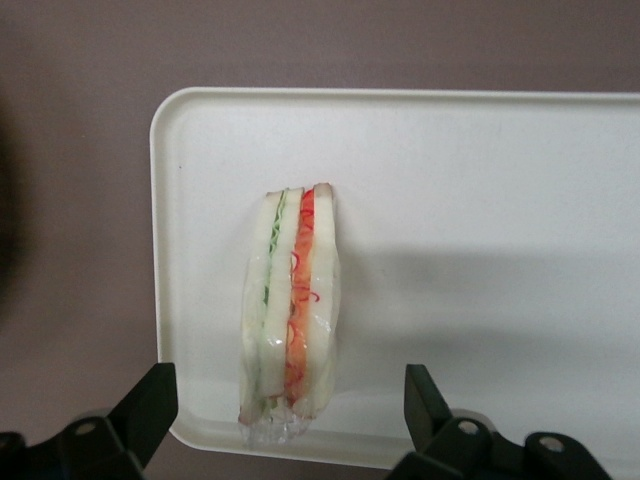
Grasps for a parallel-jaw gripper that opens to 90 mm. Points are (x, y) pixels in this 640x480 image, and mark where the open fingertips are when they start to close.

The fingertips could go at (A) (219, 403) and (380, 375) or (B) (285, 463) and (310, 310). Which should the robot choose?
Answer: A

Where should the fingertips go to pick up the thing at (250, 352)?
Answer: [[210, 341], [373, 326]]

